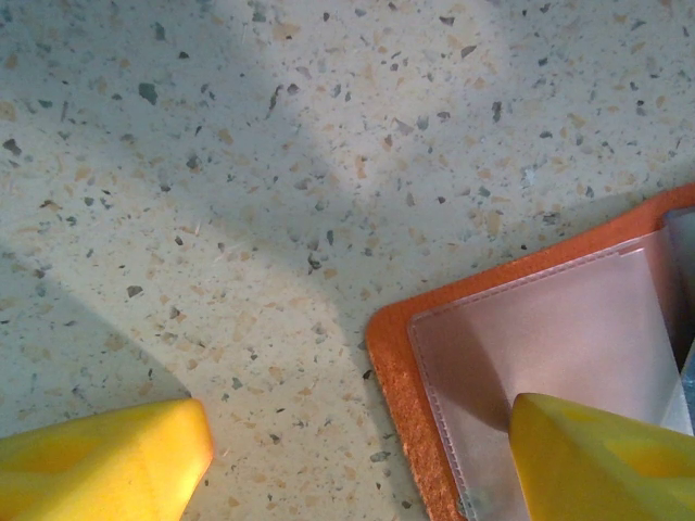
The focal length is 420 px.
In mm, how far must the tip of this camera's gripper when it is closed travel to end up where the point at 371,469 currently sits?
16

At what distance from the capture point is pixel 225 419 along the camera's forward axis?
92 millimetres

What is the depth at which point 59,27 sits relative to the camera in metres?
0.08

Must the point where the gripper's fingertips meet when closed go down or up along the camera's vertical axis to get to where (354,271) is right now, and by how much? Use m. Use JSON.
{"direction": "up", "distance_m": 0.032}

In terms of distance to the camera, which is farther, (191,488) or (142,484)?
(191,488)

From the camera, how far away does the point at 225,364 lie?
91mm

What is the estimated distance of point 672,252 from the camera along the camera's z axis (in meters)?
0.10

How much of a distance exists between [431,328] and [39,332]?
0.08 metres

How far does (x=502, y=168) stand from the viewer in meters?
0.09

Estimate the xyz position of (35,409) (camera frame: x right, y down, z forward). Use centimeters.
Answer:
(-6.5, 3.1, 8.7)

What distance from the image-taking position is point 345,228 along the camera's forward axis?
0.299 feet

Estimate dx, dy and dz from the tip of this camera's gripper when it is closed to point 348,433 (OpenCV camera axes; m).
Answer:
(-0.001, 0.005, 0.003)

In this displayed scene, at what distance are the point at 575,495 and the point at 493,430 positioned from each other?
0.105 ft

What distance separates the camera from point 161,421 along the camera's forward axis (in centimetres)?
7.7

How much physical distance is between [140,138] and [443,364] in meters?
0.08

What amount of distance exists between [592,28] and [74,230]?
11.9cm

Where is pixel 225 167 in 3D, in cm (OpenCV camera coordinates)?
(-2.5, -1.9, 8.7)

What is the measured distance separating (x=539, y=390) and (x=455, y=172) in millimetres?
56

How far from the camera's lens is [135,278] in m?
0.09

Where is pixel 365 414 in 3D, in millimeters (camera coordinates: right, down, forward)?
(4, 35, 96)

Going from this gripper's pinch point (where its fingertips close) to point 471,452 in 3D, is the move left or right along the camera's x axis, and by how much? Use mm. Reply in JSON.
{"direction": "right", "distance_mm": 28}

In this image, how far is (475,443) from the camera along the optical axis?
0.10 m

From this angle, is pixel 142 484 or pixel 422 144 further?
pixel 422 144

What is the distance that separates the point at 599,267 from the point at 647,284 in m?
0.01

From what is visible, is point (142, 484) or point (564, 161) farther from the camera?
point (564, 161)
